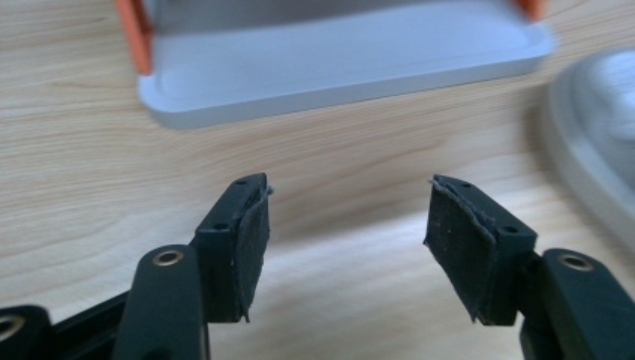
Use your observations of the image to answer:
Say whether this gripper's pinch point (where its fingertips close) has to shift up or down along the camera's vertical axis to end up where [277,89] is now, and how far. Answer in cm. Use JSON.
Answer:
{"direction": "up", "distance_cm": 5.4}

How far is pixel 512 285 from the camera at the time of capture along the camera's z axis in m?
0.07

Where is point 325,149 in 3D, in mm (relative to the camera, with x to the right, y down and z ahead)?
(4, -15, 161)

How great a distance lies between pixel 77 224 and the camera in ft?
0.45

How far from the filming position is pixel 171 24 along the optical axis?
0.19 metres

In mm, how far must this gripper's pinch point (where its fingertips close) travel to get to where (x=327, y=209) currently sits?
31

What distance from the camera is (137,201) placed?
0.467 feet

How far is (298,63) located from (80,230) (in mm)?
132

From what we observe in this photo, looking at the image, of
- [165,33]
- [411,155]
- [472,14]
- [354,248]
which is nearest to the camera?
[354,248]

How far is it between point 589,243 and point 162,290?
16.7 centimetres

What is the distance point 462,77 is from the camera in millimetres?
186

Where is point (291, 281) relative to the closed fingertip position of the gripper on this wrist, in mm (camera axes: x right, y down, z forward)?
(-20, 32, 13)

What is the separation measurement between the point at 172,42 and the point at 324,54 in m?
0.09

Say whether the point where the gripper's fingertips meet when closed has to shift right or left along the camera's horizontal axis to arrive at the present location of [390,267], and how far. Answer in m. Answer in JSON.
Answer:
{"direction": "right", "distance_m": 0.020}

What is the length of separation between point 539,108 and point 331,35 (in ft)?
0.42

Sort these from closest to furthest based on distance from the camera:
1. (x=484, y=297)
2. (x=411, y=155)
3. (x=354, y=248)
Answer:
(x=484, y=297) → (x=354, y=248) → (x=411, y=155)

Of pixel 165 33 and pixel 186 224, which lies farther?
pixel 165 33

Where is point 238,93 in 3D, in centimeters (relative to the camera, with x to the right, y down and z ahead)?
(-4.0, -4.4, 16.4)

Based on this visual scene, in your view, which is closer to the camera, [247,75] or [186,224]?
[186,224]

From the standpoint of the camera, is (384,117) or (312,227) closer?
(312,227)

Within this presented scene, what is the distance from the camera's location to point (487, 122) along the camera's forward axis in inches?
6.89

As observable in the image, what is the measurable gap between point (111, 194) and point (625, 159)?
0.21 m

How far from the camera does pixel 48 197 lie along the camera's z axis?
0.465ft

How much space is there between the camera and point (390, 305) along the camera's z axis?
0.12 meters

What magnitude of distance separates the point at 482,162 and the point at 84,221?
18.4 centimetres

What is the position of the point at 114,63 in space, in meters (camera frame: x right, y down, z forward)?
(-0.118, -0.068, 0.188)

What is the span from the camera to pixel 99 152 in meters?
0.15
